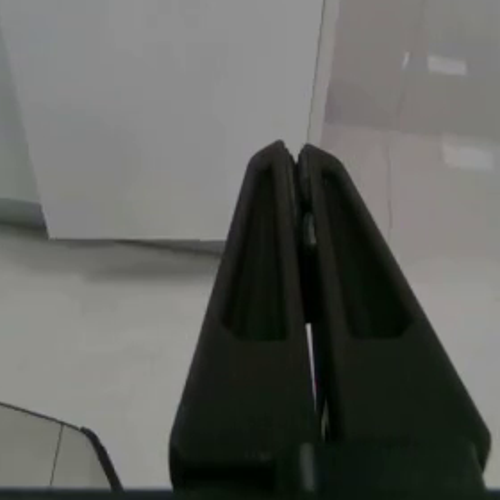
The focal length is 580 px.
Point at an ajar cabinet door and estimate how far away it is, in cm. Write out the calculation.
Pixel: (168, 36)
Edges: (7, 45), (314, 49)
Size in the image = √((314 − 7)² + (49 − 45)²) = 307 px
Actual size ≈ 42.8 cm
Depth = focal length × actual size ÷ size in the image = 580 × 42.8 ÷ 307 = 80.9 cm
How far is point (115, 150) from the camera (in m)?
0.88
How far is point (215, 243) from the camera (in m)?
1.01
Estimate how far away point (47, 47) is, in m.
0.80
